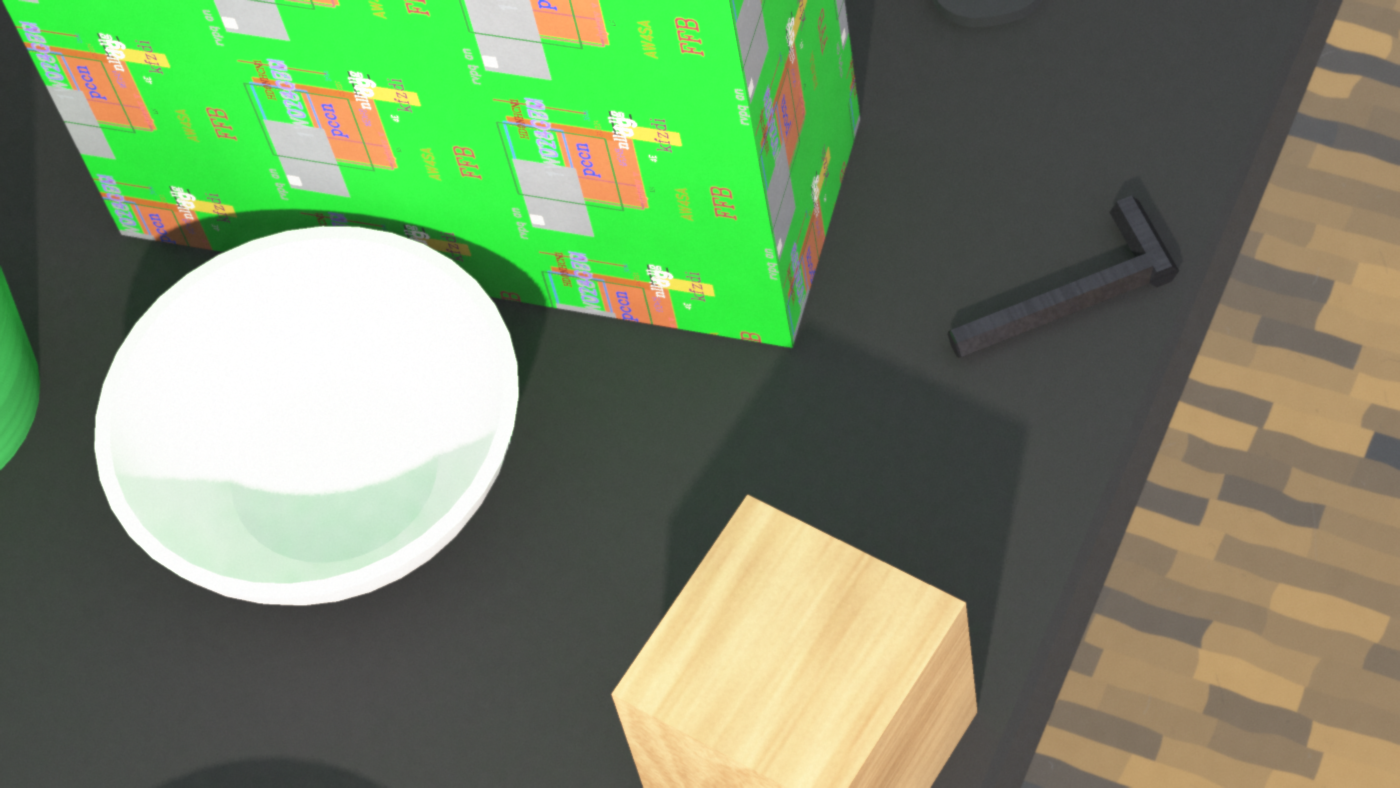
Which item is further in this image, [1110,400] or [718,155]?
[1110,400]

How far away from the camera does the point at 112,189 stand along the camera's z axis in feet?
2.144

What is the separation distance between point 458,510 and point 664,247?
0.069 meters

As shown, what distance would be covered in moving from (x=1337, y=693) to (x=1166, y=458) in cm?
14.0

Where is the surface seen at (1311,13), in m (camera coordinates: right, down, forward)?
(0.132, -0.082, 0.664)

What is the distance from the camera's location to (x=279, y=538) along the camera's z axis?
622 millimetres

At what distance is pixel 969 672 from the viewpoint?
57.1 cm

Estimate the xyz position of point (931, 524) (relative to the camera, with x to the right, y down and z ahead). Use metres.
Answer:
(0.046, 0.026, 0.610)

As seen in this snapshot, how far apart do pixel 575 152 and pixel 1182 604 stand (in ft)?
2.764

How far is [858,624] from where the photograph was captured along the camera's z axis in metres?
0.549

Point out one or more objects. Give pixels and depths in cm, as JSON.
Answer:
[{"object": "bowl", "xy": [308, 415], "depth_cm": 63.6}]

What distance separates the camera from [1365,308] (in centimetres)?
145.4

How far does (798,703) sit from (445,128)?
0.137m

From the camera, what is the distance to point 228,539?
620 mm

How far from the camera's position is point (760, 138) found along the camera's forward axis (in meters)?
0.576

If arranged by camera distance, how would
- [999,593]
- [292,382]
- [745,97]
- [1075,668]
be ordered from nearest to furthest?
[745,97] < [999,593] < [292,382] < [1075,668]

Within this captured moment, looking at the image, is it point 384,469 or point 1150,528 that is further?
point 1150,528

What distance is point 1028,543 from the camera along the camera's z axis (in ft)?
1.986
